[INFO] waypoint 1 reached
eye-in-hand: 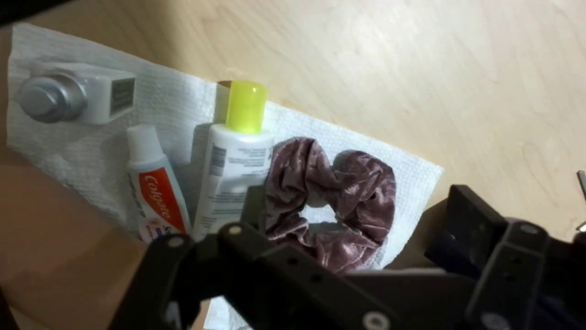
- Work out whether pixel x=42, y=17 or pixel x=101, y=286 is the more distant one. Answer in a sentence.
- Pixel x=101, y=286 is further.
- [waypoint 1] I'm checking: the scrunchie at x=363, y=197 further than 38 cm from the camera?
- No.
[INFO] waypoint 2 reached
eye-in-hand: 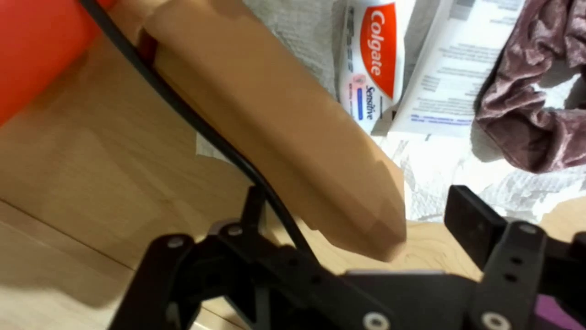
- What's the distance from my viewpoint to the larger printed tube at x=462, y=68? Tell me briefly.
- 18.6 cm.
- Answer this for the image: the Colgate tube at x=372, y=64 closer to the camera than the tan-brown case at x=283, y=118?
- No.
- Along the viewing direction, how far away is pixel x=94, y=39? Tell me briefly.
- Looks like 19.5 cm.
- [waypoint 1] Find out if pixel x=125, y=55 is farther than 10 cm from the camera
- Yes.
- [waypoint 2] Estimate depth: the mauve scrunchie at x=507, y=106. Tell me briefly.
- Estimated at 18.9 cm.
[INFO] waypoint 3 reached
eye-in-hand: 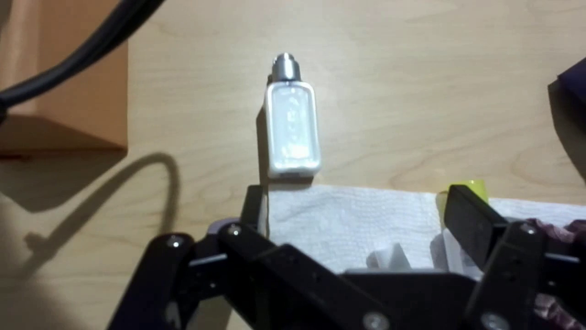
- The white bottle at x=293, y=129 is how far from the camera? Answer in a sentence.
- That's 19.7 cm.
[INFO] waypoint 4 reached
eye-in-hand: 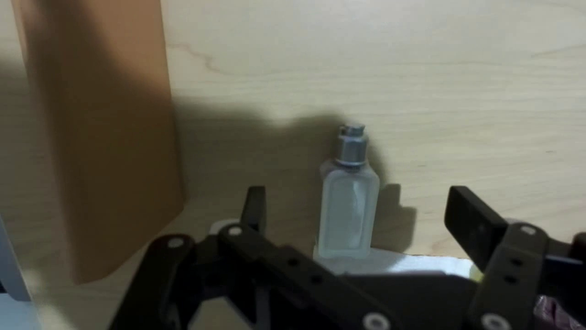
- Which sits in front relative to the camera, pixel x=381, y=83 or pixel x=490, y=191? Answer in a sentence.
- I'd say pixel x=381, y=83.
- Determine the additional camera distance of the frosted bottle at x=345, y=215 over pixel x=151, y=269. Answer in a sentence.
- It's 9.1 cm deeper.
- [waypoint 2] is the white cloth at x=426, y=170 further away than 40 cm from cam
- No.
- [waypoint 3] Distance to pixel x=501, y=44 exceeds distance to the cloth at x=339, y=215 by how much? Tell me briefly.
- Estimated 5.2 cm.
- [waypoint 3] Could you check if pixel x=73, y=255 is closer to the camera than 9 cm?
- No.
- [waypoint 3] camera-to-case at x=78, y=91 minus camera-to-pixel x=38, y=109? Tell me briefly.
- By about 2.5 cm.
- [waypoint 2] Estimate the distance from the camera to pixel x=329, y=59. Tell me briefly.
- Looks like 20.0 cm.
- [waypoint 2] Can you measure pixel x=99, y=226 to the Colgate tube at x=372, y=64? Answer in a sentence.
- The distance is about 22.7 cm.
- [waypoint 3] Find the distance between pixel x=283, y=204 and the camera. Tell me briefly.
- 21.0 cm or so.
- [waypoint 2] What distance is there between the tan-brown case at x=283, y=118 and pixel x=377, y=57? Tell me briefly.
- approx 7.4 cm
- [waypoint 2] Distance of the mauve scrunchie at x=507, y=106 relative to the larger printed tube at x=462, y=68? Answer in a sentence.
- It comes to 3.4 cm.
